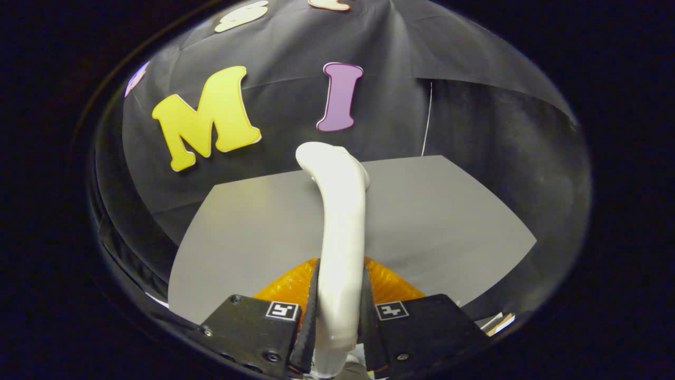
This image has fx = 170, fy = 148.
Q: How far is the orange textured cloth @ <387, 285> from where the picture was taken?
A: The depth is 0.094m.
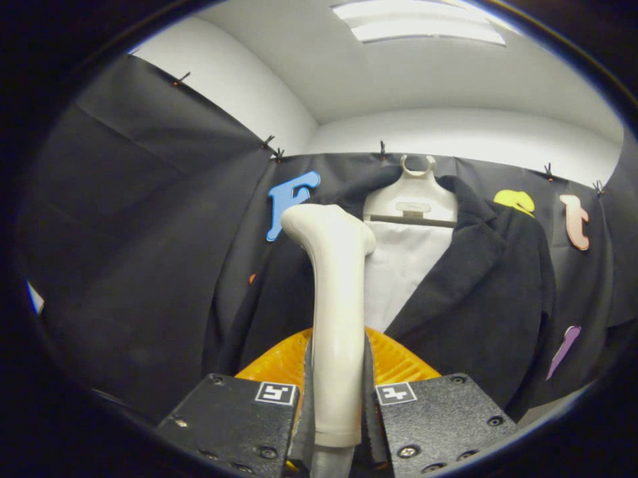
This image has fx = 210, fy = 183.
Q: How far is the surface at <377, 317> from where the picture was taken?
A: The depth is 0.180m.
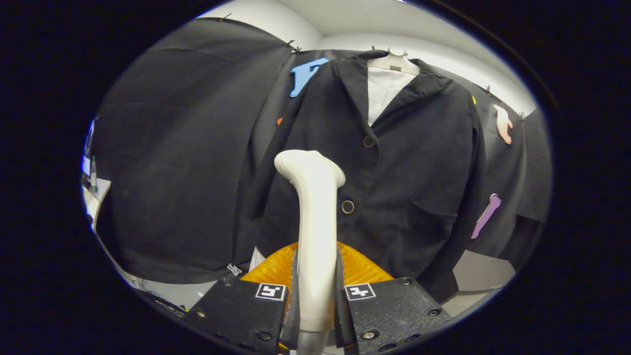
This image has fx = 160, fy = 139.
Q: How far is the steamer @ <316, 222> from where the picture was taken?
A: The depth is 0.124m.
